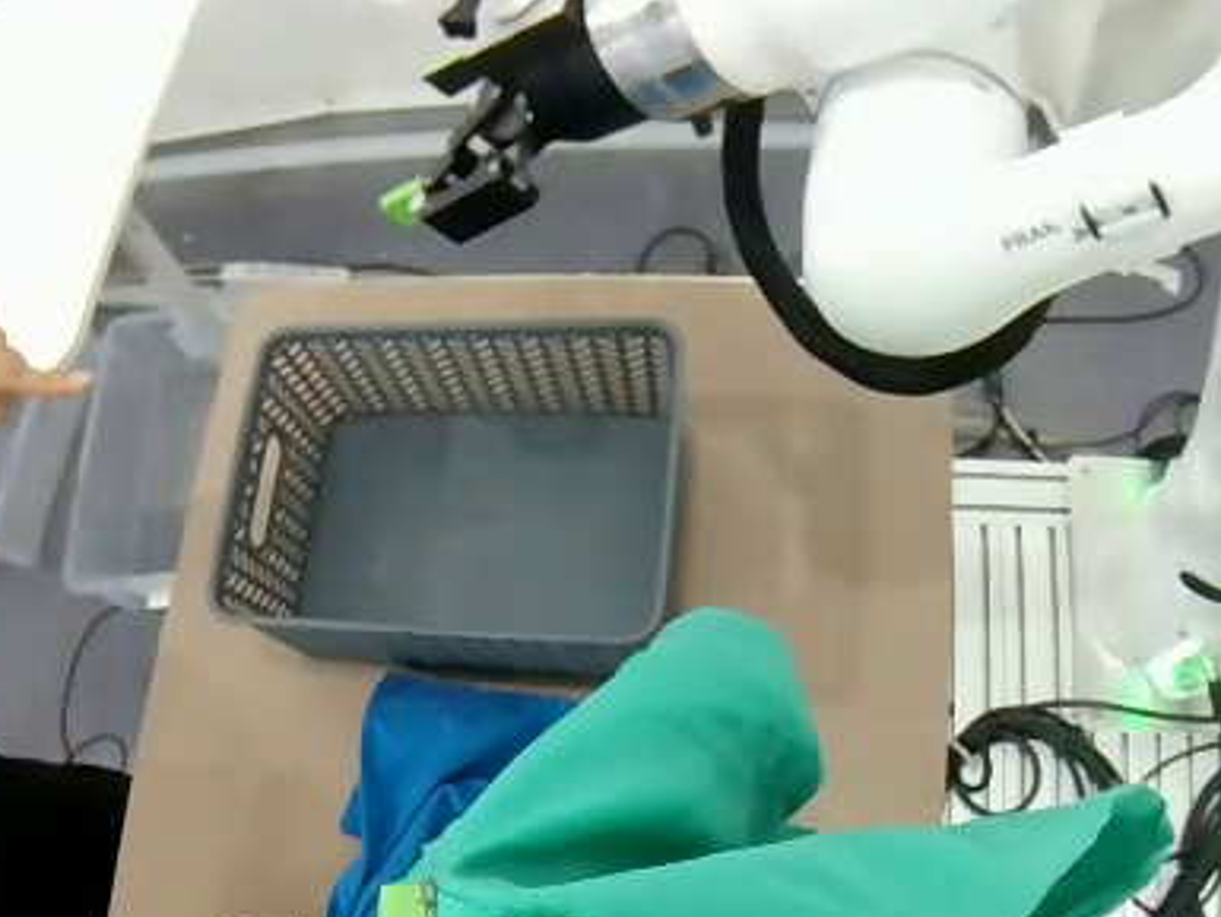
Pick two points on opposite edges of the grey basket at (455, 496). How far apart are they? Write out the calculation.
Physical span ~ 31.6 cm
Edge pixels: (234, 481), (674, 502)
Span in the image = sqrt((674 - 234)**2 + (502 - 481)**2) = 441 px
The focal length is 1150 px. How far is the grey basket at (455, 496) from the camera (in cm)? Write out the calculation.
Distance from the camera = focal length * physical span / span in the image = 1150 * 31.6 / 441 = 82.4 cm
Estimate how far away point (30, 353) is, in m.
1.019
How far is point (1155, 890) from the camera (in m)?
0.792
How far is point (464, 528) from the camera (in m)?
0.858
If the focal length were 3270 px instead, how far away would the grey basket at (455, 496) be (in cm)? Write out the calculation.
Distance from the camera = focal length * physical span / span in the image = 3270 * 31.6 / 441 = 234.3 cm
